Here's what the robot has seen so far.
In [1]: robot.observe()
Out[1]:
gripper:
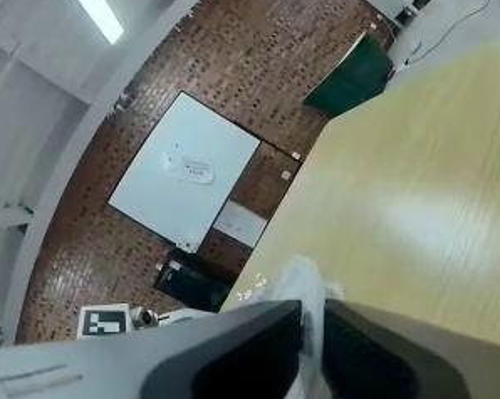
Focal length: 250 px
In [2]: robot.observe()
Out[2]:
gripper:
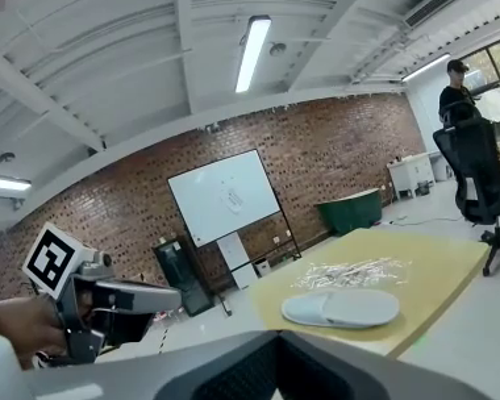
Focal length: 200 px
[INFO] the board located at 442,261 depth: 0.35m.
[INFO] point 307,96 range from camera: 3.51m.
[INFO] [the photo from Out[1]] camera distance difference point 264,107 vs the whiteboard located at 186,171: 0.57m.
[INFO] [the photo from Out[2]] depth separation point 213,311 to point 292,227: 0.80m.
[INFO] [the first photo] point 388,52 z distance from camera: 2.81m.
